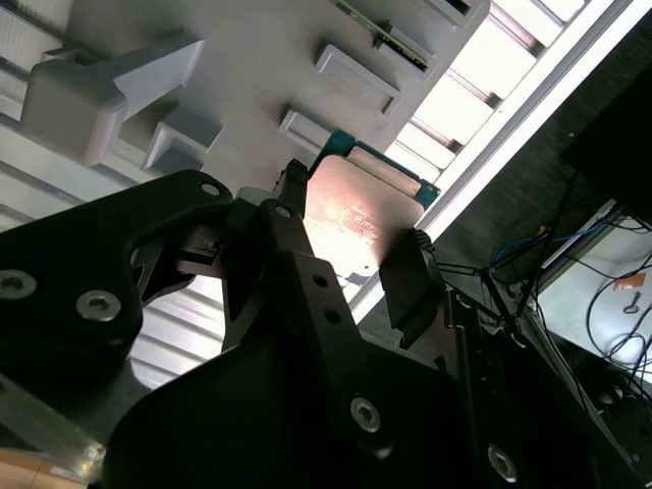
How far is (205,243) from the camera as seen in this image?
10.7 cm

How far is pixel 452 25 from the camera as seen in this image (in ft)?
0.812

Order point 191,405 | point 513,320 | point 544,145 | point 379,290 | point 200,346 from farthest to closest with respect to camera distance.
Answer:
point 544,145
point 513,320
point 200,346
point 379,290
point 191,405

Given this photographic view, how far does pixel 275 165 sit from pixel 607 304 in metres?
1.395

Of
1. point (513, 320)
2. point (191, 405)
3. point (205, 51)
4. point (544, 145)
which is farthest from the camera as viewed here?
point (544, 145)

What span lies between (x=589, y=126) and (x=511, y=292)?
554mm

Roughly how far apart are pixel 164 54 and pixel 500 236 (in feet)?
4.257

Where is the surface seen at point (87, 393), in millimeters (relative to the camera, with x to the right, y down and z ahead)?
(-38, 24, 64)

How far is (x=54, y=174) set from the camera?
313 millimetres

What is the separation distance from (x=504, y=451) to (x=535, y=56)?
0.274 m

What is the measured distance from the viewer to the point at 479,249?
4.421 feet

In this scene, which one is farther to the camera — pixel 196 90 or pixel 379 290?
pixel 379 290

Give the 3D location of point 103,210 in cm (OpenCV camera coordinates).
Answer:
(-4.6, -0.7, 8.3)

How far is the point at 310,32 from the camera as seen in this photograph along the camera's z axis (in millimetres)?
252

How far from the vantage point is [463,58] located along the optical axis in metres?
0.264

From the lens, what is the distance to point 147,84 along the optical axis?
19.6 centimetres

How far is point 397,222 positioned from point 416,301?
0.119 ft

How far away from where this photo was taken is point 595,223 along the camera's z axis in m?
1.000

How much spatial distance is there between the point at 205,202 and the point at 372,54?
20.1 cm

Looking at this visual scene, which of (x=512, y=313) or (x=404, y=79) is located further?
(x=512, y=313)

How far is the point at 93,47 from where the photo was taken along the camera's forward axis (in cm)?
25.8

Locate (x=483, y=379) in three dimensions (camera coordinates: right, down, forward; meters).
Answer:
(0.034, 0.030, 0.087)

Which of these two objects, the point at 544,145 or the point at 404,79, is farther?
the point at 544,145
